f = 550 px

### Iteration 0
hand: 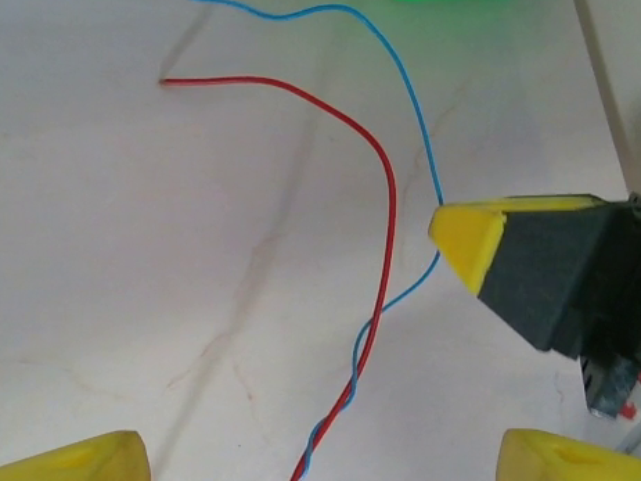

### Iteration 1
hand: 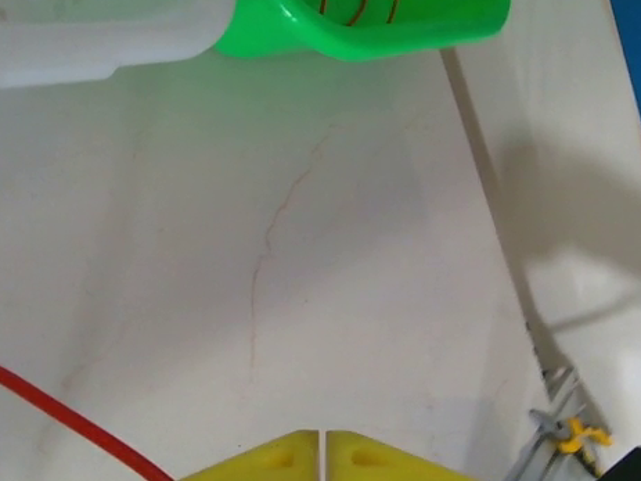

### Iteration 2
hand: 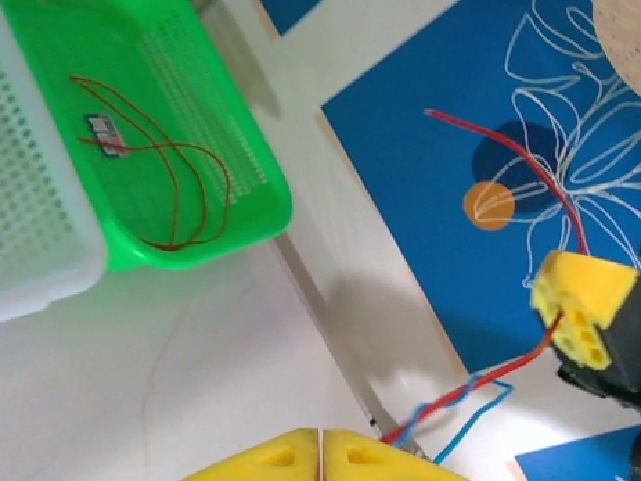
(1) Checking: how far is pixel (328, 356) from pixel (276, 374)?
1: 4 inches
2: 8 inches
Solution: 1: 4 inches
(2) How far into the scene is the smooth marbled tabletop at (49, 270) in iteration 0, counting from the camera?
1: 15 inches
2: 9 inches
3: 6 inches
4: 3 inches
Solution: 2: 9 inches
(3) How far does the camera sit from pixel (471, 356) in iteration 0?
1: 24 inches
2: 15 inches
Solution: 2: 15 inches
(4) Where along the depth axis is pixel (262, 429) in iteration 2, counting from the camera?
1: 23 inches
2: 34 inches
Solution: 1: 23 inches
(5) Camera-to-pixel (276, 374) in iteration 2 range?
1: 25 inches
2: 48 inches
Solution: 1: 25 inches
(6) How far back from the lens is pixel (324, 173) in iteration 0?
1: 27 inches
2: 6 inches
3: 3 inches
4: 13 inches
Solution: 4: 13 inches
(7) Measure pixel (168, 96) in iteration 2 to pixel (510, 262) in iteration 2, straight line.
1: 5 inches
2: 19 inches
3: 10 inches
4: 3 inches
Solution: 2: 19 inches
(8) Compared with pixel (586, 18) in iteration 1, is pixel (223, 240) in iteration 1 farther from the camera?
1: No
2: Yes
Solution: 1: No
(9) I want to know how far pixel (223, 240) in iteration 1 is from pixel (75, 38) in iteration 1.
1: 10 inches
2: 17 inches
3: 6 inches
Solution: 3: 6 inches
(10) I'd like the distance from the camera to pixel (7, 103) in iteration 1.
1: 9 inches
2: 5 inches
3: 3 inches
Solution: 1: 9 inches
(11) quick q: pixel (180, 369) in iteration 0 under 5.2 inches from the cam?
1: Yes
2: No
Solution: 2: No
